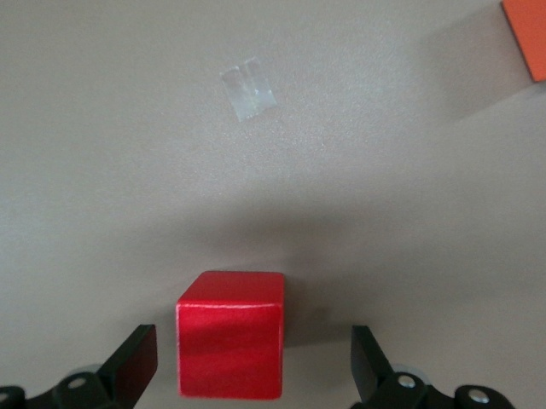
Which of the orange block at <525, 14> or the red block at <230, 313> could be slid left, as the camera sees it, without getting any closer to the other? -> the red block
Which direction in the camera image, right or left, would you advise sending the gripper so it ends up farther from the orange block at <525, 14>? -> left
